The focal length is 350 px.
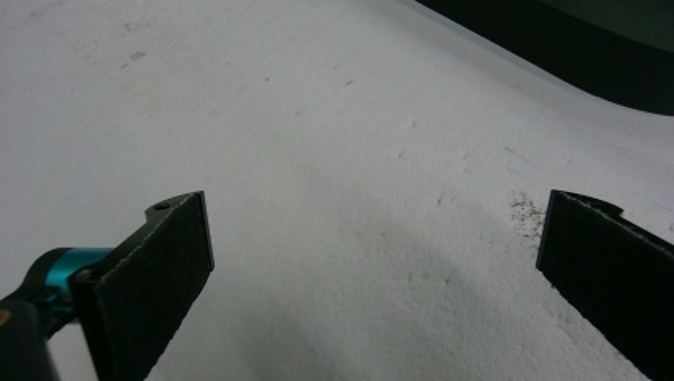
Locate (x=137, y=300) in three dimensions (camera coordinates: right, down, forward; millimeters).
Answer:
(-37, 21, 64)

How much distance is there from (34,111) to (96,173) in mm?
64

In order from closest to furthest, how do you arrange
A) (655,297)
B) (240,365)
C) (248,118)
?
1. (655,297)
2. (240,365)
3. (248,118)

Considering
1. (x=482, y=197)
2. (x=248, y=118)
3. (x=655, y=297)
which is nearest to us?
(x=655, y=297)

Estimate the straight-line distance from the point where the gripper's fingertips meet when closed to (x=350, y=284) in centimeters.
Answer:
3.1

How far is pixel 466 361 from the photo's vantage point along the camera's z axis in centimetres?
11.0

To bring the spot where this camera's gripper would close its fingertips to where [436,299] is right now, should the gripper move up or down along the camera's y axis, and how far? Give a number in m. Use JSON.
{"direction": "down", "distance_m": 0.032}

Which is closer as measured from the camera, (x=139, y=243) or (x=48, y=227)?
(x=139, y=243)

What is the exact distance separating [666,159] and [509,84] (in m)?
0.073

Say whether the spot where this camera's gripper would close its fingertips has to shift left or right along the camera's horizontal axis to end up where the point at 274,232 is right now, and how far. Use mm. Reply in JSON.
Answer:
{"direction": "left", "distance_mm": 34}

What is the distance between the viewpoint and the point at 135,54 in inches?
7.98

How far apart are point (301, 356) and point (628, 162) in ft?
0.514

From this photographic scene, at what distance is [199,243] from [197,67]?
0.140 metres

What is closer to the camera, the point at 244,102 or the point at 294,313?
the point at 294,313

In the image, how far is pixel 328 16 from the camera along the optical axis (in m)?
0.215

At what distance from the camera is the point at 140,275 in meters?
0.065

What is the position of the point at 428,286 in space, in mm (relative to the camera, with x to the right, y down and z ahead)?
(33, 35, 123)

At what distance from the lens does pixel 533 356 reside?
110mm

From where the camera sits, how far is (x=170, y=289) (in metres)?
0.075

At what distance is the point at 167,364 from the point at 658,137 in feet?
0.723

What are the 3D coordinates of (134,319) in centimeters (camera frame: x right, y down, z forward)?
(-3.7, 2.4, 6.2)

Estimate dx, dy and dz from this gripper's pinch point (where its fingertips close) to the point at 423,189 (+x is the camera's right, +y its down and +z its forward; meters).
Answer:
(0.028, -0.007, 0.033)

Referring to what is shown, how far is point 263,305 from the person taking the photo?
4.82 inches

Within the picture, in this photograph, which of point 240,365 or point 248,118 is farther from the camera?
point 248,118

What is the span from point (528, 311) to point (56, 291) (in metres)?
0.131

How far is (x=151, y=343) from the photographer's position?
6.7 centimetres

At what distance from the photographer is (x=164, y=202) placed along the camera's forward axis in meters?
0.085
